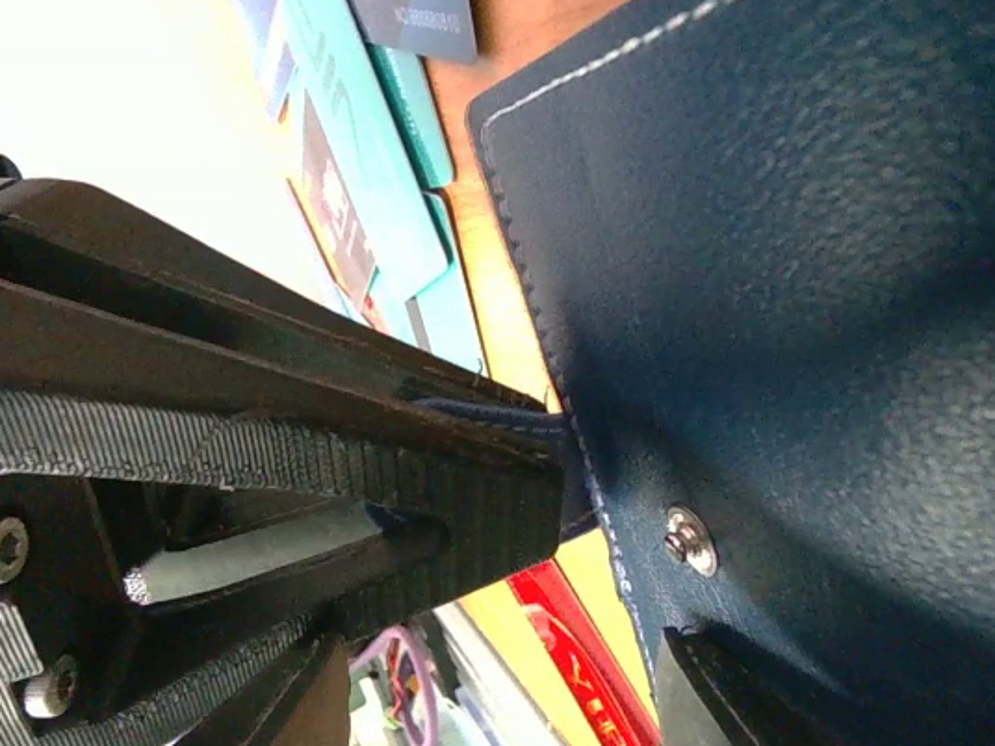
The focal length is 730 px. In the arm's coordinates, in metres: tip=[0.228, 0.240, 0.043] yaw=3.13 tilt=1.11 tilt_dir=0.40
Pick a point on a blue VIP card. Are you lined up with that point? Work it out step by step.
Blue VIP card: at (407, 10)
Spot straight below the gripper: (645, 598)
Offset right in the image ≈ -0.095 m
Offset up in the image ≈ 0.049 m
Image right, in the arm's axes = (cos(yaw), sin(yaw)) = (cos(3.13), sin(3.13)) = (-1.000, 0.012)
Image up, in the arm's axes = (-sin(yaw), cos(yaw)) = (-0.012, -1.000)
Move = offset right * image right + offset up * image up = -0.095 * (-1.000, 0.012) + 0.049 * (-0.012, -1.000) = (0.094, -0.050) m
Target = tip + move = (0.228, 0.240) + (0.094, -0.050) = (0.322, 0.190) m
Distance to move = sqrt(0.094^2 + (-0.050)^2) = 0.106 m
Lined up (within 0.02 m)? 0.106 >= 0.02, so no
